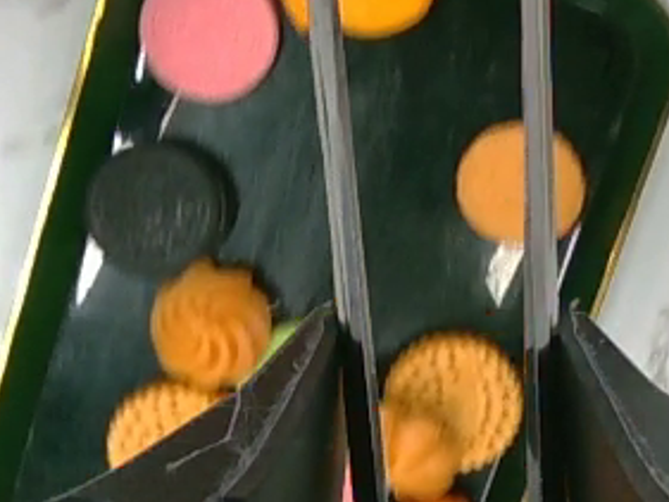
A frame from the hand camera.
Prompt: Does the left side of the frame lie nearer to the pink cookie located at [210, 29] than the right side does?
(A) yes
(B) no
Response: A

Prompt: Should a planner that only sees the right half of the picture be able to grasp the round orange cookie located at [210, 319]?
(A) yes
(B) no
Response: B

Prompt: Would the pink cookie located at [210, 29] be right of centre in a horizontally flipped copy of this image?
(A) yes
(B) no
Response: A

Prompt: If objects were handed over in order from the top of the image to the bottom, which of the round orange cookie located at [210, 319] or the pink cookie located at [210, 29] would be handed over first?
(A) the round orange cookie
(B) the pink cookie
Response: B

